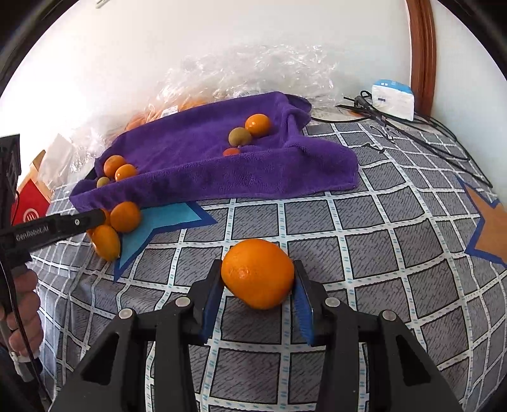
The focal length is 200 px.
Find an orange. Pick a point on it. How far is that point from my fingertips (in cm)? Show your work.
Where the fingertips would meet: pixel (258, 270), depth ≈ 12.9 cm
Orange: pixel (257, 271), depth ≈ 9.2 cm
Ahead = object depth − fingertip depth = 9.2 − 12.9 = -3.7 cm
Right of the fingertips ≈ -0.1 cm
Down from the fingertips ≈ -1.0 cm
Distance = √(ahead² + right² + down²) = √((-3.7)² + (-0.1)² + (-1.0)²) = 3.8 cm
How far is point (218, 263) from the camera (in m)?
0.110
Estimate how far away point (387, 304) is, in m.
0.094
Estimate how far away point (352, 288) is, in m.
0.107
